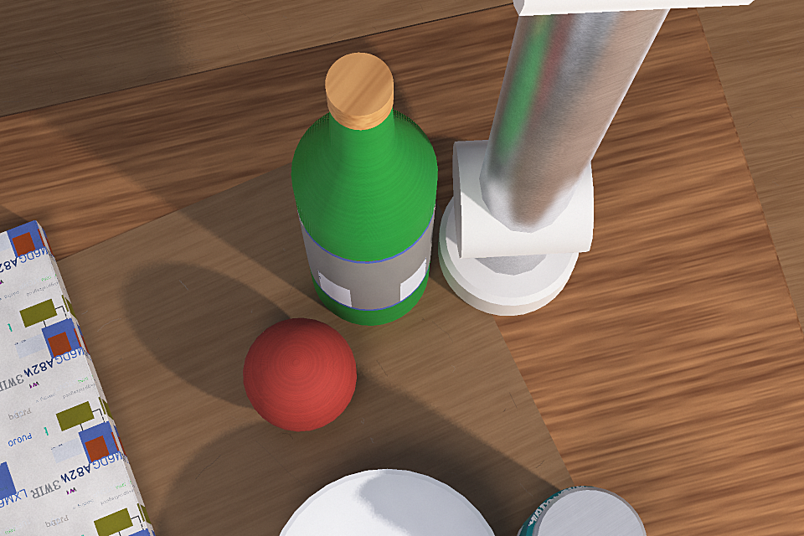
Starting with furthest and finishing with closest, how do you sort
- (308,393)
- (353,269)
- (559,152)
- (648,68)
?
1. (648,68)
2. (308,393)
3. (353,269)
4. (559,152)

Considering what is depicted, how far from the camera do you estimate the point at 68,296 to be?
0.896 meters

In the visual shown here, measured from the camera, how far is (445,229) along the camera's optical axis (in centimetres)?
87.6

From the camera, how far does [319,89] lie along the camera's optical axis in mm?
939

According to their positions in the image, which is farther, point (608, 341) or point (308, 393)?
point (608, 341)

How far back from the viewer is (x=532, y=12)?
1.440 ft

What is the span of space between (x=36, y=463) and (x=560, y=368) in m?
0.328

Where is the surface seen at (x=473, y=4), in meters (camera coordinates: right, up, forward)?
(0.087, 0.322, 1.711)

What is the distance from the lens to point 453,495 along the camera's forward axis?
818 mm

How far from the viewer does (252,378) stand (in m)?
0.829

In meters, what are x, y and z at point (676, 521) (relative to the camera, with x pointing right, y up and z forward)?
(0.169, -0.156, 0.863)

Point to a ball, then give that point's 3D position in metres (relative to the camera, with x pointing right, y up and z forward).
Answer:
(300, 374), at (-0.059, -0.062, 0.816)

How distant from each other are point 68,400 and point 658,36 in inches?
17.98

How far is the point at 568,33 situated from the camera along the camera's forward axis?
1.604ft

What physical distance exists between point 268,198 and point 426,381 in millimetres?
159

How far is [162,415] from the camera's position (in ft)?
2.880

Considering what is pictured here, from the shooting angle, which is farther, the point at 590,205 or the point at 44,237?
the point at 44,237

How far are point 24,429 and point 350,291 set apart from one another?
21.9 centimetres
